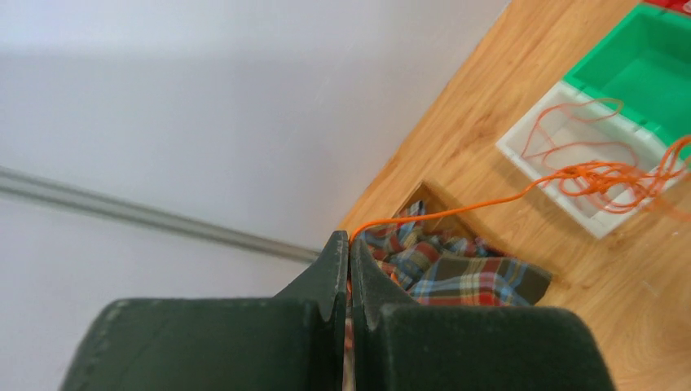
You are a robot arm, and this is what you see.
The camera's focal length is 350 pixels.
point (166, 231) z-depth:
63.6 cm
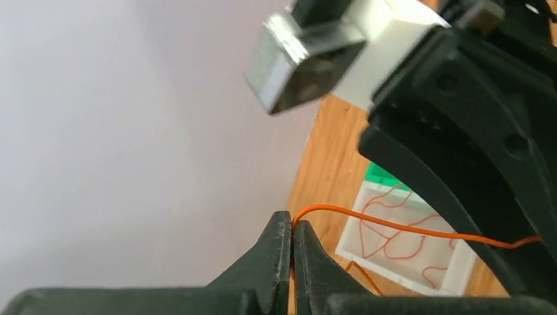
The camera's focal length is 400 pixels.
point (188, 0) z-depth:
71.1 cm
